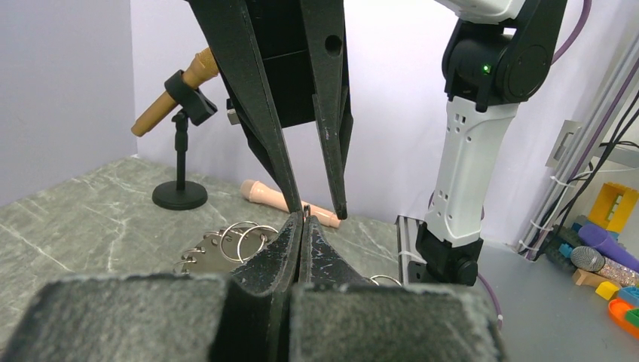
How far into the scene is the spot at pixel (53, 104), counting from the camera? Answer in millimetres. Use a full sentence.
From where the picture was taken, the spot at pixel (53, 104) is about 610 millimetres away.
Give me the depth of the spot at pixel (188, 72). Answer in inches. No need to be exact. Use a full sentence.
The estimated depth of the spot at pixel (188, 72) from the camera is 23 inches.
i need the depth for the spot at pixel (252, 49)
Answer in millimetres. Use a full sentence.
From where the picture was taken, the spot at pixel (252, 49) is about 145 millimetres away.
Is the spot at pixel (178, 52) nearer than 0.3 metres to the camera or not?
no
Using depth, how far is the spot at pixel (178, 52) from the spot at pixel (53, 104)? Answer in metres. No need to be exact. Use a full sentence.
As the crow flies, the spot at pixel (178, 52) to the spot at pixel (53, 104) is 0.27 metres.
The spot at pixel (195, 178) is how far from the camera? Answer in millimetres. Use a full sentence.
From the viewpoint of this photo, the spot at pixel (195, 178) is 795 millimetres away.
